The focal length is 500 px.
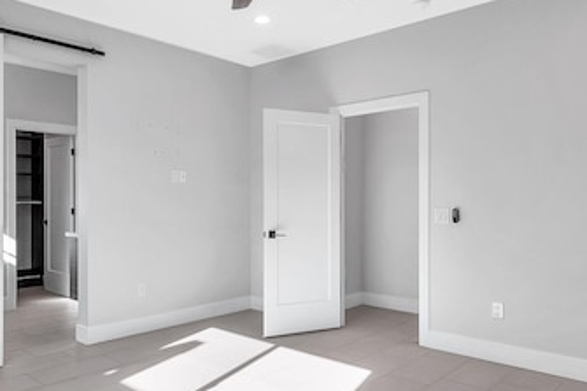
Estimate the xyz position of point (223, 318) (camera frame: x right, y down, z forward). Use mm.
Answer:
(-772, 1304, 5270)

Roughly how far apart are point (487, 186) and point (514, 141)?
394 millimetres

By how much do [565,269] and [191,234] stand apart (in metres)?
3.26

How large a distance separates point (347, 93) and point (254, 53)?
1.11m

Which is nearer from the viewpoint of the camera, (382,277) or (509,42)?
(509,42)

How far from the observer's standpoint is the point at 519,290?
4.01 m

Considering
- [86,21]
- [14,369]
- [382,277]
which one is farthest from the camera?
[382,277]

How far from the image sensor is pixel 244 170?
574cm

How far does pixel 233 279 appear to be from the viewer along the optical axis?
558 centimetres

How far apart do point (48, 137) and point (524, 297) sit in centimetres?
608

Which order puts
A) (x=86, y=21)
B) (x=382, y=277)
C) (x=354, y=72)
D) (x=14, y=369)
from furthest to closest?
(x=382, y=277) > (x=354, y=72) > (x=86, y=21) > (x=14, y=369)

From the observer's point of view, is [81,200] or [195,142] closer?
[81,200]

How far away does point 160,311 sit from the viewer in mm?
4785

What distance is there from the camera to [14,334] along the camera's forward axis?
4429 millimetres

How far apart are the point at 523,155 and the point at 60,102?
511 cm

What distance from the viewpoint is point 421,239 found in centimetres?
452

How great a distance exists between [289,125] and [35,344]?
3.02 meters

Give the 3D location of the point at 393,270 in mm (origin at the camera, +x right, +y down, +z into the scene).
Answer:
(1122, 877, 6003)

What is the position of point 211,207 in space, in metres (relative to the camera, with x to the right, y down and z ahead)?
(-0.91, 0.13, 5.33)

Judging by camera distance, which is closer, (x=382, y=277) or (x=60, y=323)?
(x=60, y=323)

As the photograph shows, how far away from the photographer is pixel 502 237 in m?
4.10

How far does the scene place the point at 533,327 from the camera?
3.94m

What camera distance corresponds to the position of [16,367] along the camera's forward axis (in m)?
3.54
